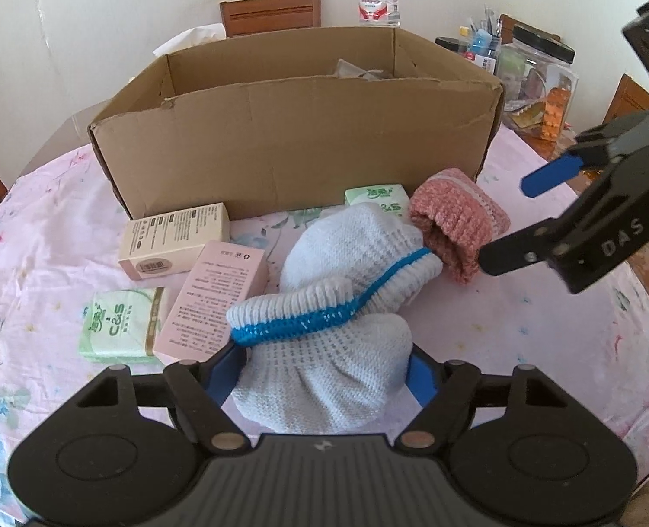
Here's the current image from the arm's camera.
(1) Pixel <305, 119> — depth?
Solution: 18.3 cm
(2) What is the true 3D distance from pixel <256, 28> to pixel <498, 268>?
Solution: 128.1 cm
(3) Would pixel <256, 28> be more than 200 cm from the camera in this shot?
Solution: No
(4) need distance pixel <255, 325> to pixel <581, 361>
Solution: 20.3 cm
